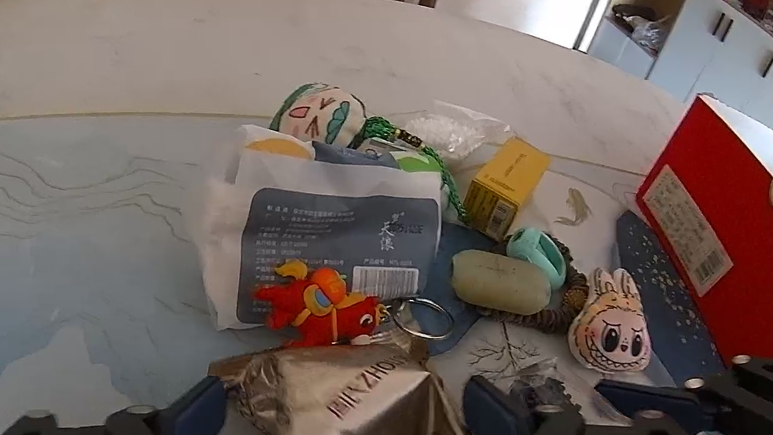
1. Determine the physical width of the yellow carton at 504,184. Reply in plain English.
The breadth of the yellow carton at 504,184 is about 1.2 inches.
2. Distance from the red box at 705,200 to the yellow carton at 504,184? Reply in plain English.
A straight line from the yellow carton at 504,184 to the red box at 705,200 would be 6.7 inches long.
